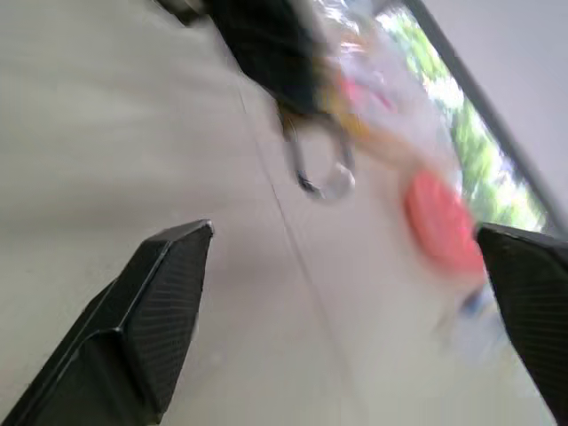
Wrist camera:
Q: From where this photo was taken, how far away is the spot at (547, 258) in millimetres? No need to be exact. Spell it out.
A: Seventy-two millimetres.
Q: I'd like the distance from the camera to the spot at (319, 324). Report lengths in millimetres. No need to be exact. Spell it out.
A: Two hundred eighty-four millimetres.
Q: distance the spot at (547, 258) and the spot at (311, 267)
Report lengths in millimetres. No need to be exact. Spell it out.
A: Two hundred forty-seven millimetres.
Q: Tell me which of the spot at (311, 267) and the spot at (517, 271) is more distant from the lens.
A: The spot at (311, 267).
Q: Can you tell how far the spot at (540, 249) is from the camera in millimetres? No need to be exact. Spell it out.
A: Seventy-four millimetres.
Q: Determine the additional camera distance of the spot at (507, 231) over the spot at (141, 267). Report lengths in millimetres. No need to be exact. Spell it out.
A: Twenty millimetres.
